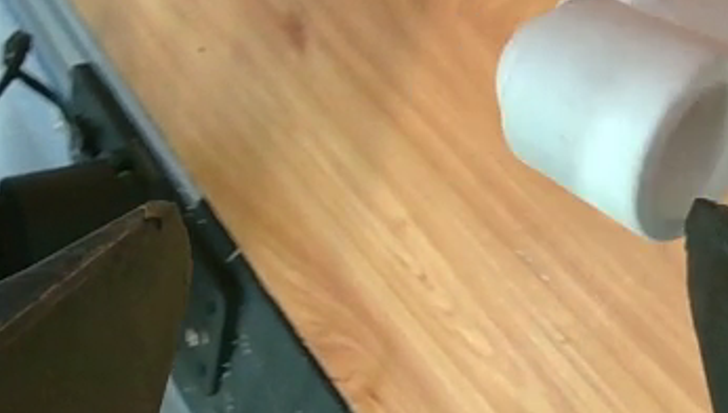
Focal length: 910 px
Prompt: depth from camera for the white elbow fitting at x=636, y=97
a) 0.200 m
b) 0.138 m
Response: b)

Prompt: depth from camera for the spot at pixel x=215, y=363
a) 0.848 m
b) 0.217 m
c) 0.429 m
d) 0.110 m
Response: c)

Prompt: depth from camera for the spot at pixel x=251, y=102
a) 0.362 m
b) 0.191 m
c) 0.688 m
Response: a)

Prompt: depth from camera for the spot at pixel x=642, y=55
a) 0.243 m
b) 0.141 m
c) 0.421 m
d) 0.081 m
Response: b)

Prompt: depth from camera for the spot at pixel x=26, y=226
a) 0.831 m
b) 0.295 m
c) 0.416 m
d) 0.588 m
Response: c)

